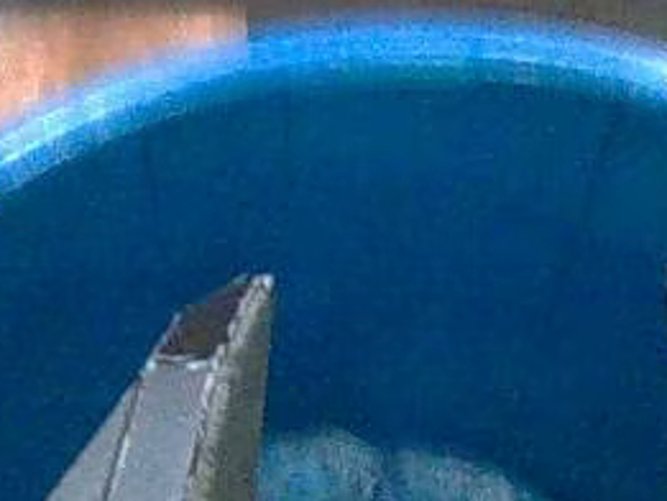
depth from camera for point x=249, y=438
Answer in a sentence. The z-distance from the camera to point x=249, y=438 is 0.093 metres.
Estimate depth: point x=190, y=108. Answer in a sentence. The distance between the camera and point x=190, y=108 comes out to 0.233 metres.
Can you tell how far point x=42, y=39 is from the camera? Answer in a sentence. The range from the camera to point x=42, y=39 is 1.030 metres.
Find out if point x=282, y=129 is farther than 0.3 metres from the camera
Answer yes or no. no
